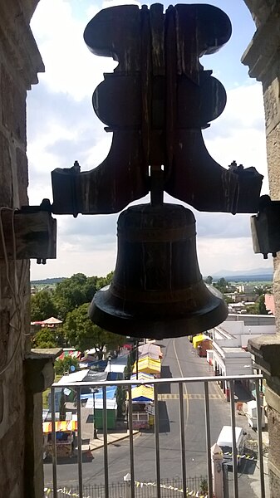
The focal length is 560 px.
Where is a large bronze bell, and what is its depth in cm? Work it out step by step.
Location: (157, 278)
Opposite edges: (155, 207), (159, 338)
Apparent span = √((159 − 155)² + (338 − 207)²) = 131 px
True span ≈ 74.4 cm
Distance from the camera = focal length × true span / apparent span = 560 × 74.4 / 131 = 318.0 cm
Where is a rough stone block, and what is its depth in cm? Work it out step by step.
Location: (22, 177)
Opposite edges: (19, 148), (23, 205)
Apparent span = √((23 − 19)² + (205 − 148)²) = 57 px
True span ≈ 41.6 cm
Distance from the camera = focal length × true span / apparent span = 560 × 41.6 / 57 = 408.7 cm
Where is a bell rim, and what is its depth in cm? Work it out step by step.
Location: (159, 324)
Opposite edges: (89, 315), (223, 320)
Apparent span = √((223 − 89)² + (320 − 315)²) = 134 px
True span ≈ 74.4 cm
Distance from the camera = focal length × true span / apparent span = 560 × 74.4 / 134 = 310.9 cm
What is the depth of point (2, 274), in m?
3.613
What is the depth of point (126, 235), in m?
3.213
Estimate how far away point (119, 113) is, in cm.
315.7
